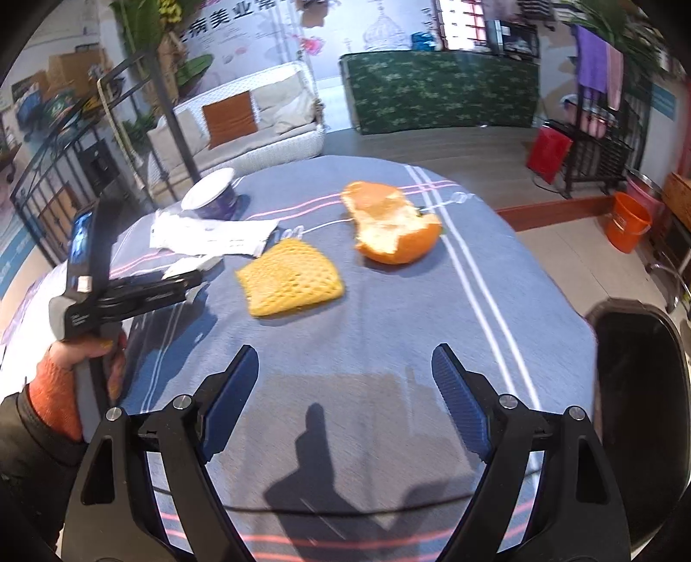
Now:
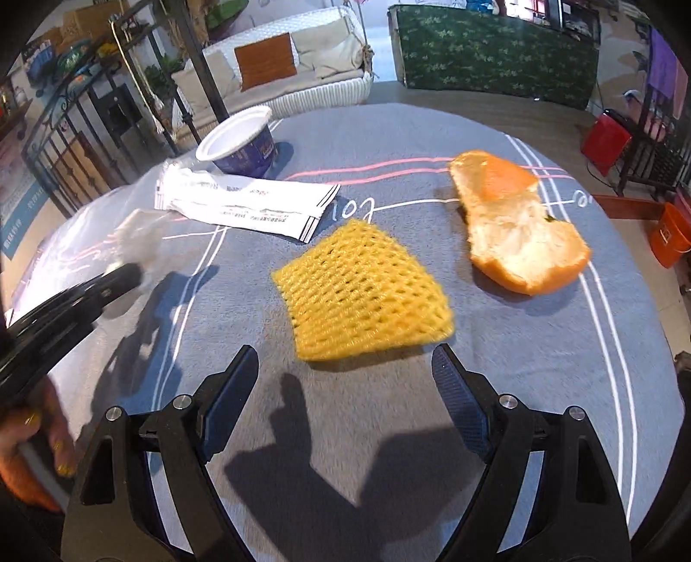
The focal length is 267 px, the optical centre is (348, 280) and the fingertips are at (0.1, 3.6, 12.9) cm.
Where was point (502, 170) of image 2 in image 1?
[369, 190]
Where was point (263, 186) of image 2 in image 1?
[229, 225]
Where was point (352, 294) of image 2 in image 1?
[282, 278]
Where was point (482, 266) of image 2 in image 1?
[364, 252]
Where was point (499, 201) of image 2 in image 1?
[379, 211]
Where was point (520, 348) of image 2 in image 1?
[393, 295]
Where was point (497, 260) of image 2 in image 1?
[366, 243]
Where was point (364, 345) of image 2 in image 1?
[289, 304]
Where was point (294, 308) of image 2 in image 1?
[248, 290]
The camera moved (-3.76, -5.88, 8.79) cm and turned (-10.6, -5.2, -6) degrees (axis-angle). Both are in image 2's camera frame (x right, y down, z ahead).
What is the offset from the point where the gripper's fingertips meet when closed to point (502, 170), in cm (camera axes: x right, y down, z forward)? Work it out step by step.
Match in image 1: (369, 190)
Lens distortion: too large to triangulate
Depth ≈ 13.2 cm
Right of the camera ≈ 9.3 cm
Down from the camera ≈ -6.6 cm
Offset = (right, down, depth) - fingertips = (9.3, -6.6, 13.2) - (0.1, 3.6, 12.9) = (9.2, -10.2, 0.3) cm
Is that point where the fingertips would close? no
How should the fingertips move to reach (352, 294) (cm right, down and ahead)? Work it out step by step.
Match in image 1: (282, 278)
Lens distortion: small
Without the rotation = (282, 278) rotated by (10.6, 5.2, 6) degrees = (309, 223)
Disparity in y = 223 - 294 = -71 px
Pixels from centre = 223 - 280 = -57 px
Depth = (focal length * move down - pixels from centre * move ahead) / disparity = (267 * (-5.88) - (-57) * 8.79) / (-71) = (-1569.96 - (-501.03)) / (-71) = -1068.93 / (-71) = 15.1 cm
Right of the camera = (x - centre x) * depth / focal length = (352 - 348) * 15.1 / 267 = 0.2 cm
Down from the camera = (y - centre y) * depth / focal length = (294 - 280) * 15.1 / 267 = 0.8 cm
Offset = (right, down, depth) - fingertips = (0.2, 0.8, 15.1) - (0.1, 3.6, 12.9) = (0.1, -2.8, 2.2) cm
Is that point where the fingertips would close? no
